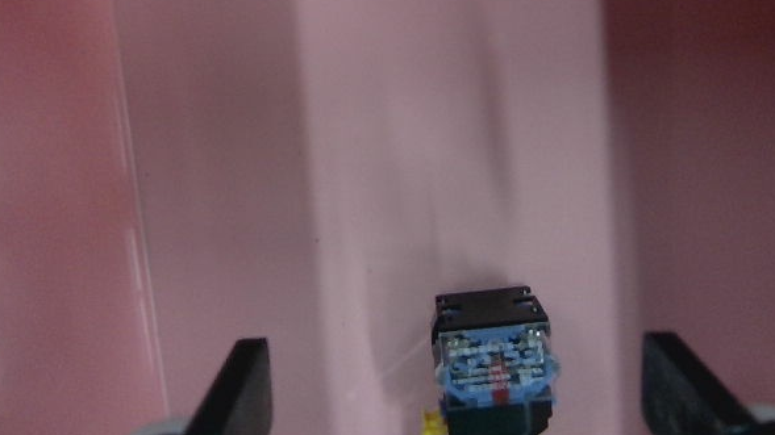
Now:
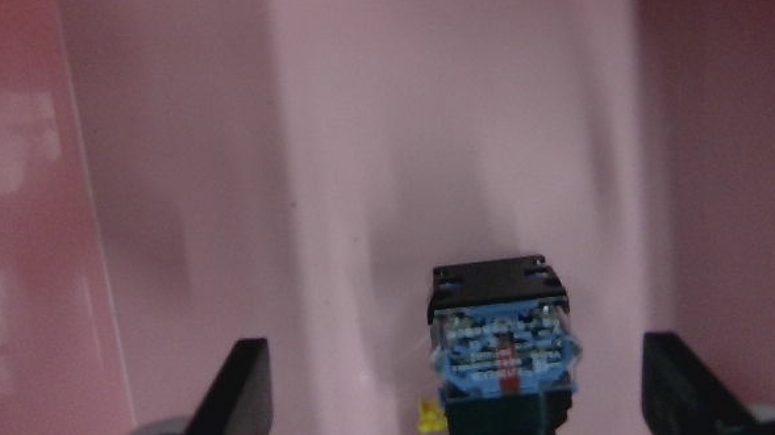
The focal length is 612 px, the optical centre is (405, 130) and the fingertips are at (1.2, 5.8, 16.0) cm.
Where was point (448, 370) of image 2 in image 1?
[449, 383]
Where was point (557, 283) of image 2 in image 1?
[540, 310]
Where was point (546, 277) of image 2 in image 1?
[531, 306]
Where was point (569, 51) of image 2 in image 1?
[550, 111]
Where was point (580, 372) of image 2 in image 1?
[559, 386]
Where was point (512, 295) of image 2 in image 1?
[503, 320]
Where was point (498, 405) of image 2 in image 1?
[490, 413]
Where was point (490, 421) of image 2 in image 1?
[483, 427]
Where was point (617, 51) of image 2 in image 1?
[591, 110]
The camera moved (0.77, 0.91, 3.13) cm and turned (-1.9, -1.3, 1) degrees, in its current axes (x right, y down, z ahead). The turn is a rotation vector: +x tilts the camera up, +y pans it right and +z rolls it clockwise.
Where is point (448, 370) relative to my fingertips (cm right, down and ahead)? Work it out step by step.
Same point in image 1: (449, 383)
Lens distortion: small
Without the rotation = (449, 383) rotated by (1.9, 1.3, -1) degrees = (467, 359)
Parallax in x = 467 - 448 = 19 px
Pixels from centre = 467 - 405 = 62 px
Depth = (focal length * move right - pixels from centre * move ahead) / parallax = (612 * 0.77 - 62 * 3.13) / 19 = (471.24 - 194.06) / 19 = 277.18 / 19 = 14.6 cm
Right of the camera = (x - centre x) * depth / focal length = (448 - 405) * 14.6 / 612 = 1.0 cm
Down from the camera = (y - centre y) * depth / focal length = (370 - 130) * 14.6 / 612 = 5.7 cm
Offset = (right, down, depth) - fingertips = (1.0, 5.7, 14.6) - (1.2, 5.8, 16.0) = (-0.2, -0.1, -1.4) cm
Between the fingers? yes
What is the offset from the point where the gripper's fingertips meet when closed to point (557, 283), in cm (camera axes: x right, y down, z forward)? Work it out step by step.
Same point in image 1: (540, 310)
Lens distortion: small
Without the rotation = (540, 310) rotated by (1.9, 1.3, -1) degrees = (556, 287)
Parallax in y = 287 - 283 = 4 px, too small to triangulate
Depth ≈ 15.3 cm
Right of the camera = (x - centre x) * depth / focal length = (557 - 405) * 15.3 / 612 = 3.8 cm
Down from the camera = (y - centre y) * depth / focal length = (283 - 130) * 15.3 / 612 = 3.8 cm
Offset = (right, down, depth) - fingertips = (3.8, 3.8, 15.3) - (1.2, 5.8, 16.0) = (2.6, -2.0, -0.7) cm
Between the fingers? no
